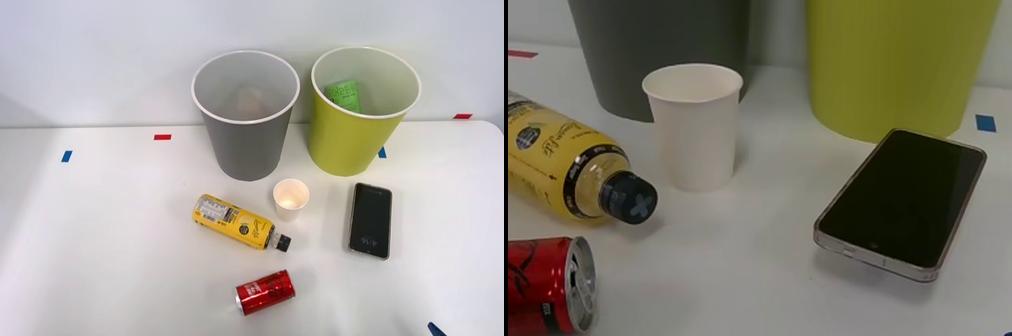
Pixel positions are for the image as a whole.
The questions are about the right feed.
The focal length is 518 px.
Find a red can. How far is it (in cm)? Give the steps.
Position in the image: (535, 285)
Opposite edges: (545, 239), (545, 332)
Size in pixels = 332 − 239 = 93 px
Real size ≈ 5.0 cm
Depth = focal length × real size / size in pixels = 518 × 5.0 / 93 = 27.8 cm
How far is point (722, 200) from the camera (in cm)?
40.0
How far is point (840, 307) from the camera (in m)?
0.31
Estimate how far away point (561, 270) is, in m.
0.26
